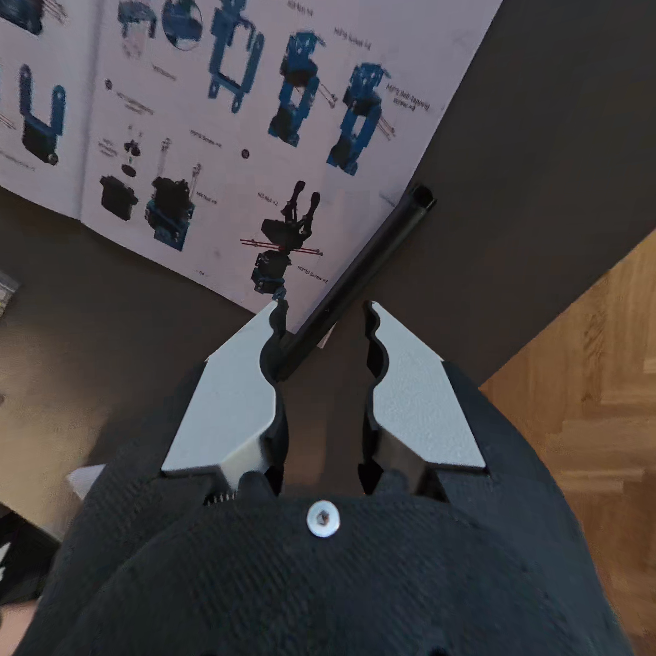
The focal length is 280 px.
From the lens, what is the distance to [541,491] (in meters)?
0.058

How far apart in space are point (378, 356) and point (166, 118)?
0.200 m

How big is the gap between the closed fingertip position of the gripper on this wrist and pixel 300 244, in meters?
0.055

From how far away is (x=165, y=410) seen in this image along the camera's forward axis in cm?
7.6

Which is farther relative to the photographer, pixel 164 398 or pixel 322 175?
pixel 164 398

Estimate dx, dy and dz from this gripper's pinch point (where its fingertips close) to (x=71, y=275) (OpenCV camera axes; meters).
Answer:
(-0.211, -0.030, 0.075)

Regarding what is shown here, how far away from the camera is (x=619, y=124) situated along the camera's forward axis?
135mm

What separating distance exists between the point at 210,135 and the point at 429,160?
0.134m

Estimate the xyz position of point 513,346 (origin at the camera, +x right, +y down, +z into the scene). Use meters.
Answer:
(0.119, 0.012, 0.176)

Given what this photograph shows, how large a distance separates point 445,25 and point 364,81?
0.144ft

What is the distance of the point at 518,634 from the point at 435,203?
0.532ft

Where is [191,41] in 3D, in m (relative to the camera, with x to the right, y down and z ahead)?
(-0.079, -0.165, 0.159)

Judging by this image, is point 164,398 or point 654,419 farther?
point 654,419

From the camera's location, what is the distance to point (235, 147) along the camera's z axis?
172 mm

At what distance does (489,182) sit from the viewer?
0.153 metres

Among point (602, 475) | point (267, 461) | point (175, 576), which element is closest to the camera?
point (175, 576)

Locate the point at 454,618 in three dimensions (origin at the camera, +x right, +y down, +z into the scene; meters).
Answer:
(0.018, 0.042, 0.040)

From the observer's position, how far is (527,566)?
0.045m

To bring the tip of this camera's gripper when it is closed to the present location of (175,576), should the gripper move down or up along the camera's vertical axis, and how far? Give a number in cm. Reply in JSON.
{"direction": "down", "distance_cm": 5.2}

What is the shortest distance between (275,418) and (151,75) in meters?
0.222

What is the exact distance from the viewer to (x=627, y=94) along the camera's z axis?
132 millimetres

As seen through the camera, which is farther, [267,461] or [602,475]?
[602,475]

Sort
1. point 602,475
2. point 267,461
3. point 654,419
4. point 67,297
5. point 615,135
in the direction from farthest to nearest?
point 602,475
point 654,419
point 67,297
point 615,135
point 267,461

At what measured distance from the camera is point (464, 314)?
176 mm

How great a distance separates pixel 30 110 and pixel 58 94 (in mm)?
24

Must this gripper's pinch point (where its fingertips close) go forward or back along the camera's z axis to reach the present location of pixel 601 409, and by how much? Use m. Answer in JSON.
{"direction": "forward", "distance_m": 1.025}

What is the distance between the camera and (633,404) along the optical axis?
3.758ft
